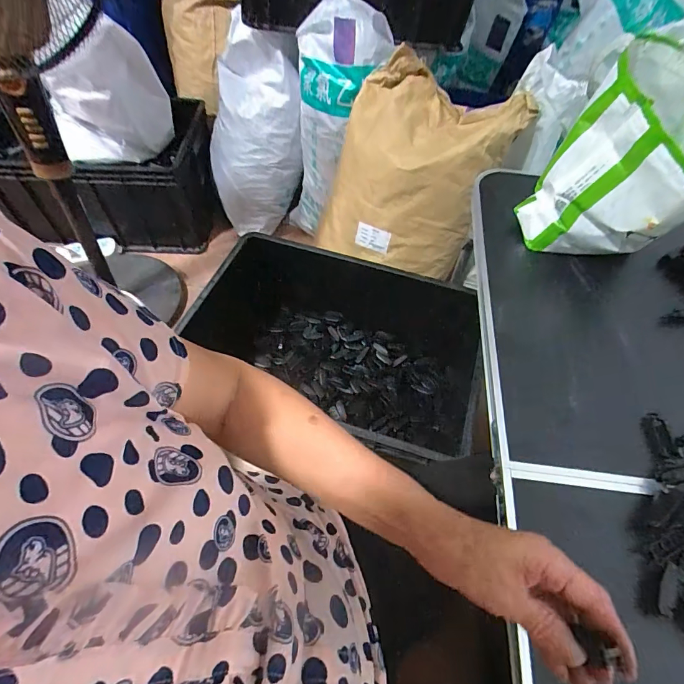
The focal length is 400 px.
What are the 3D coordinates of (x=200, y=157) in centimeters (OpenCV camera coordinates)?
(-44.7, -58.9, 128.4)

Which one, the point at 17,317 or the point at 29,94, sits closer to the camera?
the point at 17,317

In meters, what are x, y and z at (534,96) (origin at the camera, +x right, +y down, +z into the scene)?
(0.443, -0.566, 0.899)

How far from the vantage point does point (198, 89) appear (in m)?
1.352

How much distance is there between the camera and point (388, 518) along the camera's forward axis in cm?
30.7

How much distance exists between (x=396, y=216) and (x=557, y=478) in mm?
738

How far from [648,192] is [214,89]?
1.301 meters

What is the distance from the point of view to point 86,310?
0.234 meters

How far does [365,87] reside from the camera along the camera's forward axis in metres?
0.996

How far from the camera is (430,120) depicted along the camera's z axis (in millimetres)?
934

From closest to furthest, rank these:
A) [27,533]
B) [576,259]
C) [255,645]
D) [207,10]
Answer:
1. [27,533]
2. [255,645]
3. [576,259]
4. [207,10]

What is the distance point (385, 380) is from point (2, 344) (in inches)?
36.55

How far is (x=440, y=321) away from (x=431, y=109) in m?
0.526

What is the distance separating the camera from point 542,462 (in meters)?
0.444

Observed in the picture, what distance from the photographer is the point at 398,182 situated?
3.242ft

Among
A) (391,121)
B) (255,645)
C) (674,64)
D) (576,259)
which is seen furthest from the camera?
(391,121)

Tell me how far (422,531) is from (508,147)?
99.5cm

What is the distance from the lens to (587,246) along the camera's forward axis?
611 mm

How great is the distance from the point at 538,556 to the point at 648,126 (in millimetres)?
511

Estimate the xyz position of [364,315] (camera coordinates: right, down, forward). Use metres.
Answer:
(0.063, -0.074, 1.093)

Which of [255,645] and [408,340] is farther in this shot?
[408,340]

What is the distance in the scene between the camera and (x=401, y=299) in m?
1.034

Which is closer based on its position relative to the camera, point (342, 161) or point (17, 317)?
point (17, 317)
